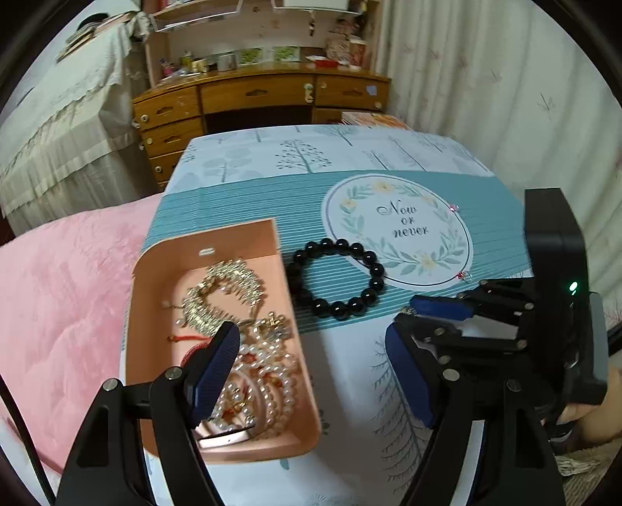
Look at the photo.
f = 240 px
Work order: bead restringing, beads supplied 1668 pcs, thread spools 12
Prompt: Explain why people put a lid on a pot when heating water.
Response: A lid keeps heat and steam in, so the water boils sooner.

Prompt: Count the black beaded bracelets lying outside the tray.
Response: Just one.

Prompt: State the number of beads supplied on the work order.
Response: 1668 pcs

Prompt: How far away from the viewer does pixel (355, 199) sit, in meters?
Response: around 0.298 meters

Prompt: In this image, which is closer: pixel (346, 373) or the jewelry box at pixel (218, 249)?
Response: pixel (346, 373)

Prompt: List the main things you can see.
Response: I can see an open tray of jewelry, a black beaded bracelet, a patterned table, a wooden desk with drawers, a pink fluffy cover, a pale curtain and black gripper parts.

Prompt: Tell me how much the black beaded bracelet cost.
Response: I can't tell what the bracelet cost from the photo.

